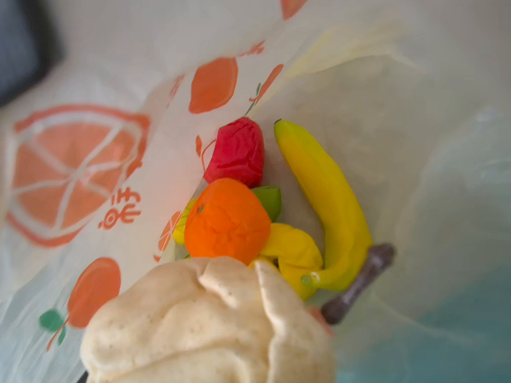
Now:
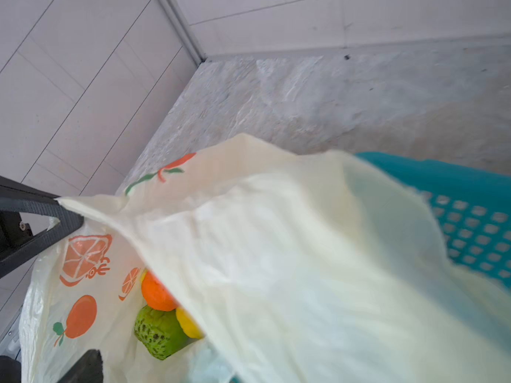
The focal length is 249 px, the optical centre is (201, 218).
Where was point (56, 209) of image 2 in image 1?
moved
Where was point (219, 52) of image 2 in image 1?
out of view
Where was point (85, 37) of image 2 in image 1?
out of view
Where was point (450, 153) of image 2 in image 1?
out of view
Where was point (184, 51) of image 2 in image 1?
out of view
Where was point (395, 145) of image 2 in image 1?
out of view
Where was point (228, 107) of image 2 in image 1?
out of view
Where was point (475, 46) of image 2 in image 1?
out of view
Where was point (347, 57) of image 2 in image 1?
out of view
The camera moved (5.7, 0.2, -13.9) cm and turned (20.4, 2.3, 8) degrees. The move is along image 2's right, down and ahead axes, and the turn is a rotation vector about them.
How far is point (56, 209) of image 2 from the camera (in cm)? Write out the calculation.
In image 1: it moved, so can't triangulate
Depth by eye ≈ 16.9 cm
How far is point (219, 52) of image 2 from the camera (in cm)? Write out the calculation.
In image 1: out of view, so can't triangulate
Depth by eye ≈ 65.6 cm
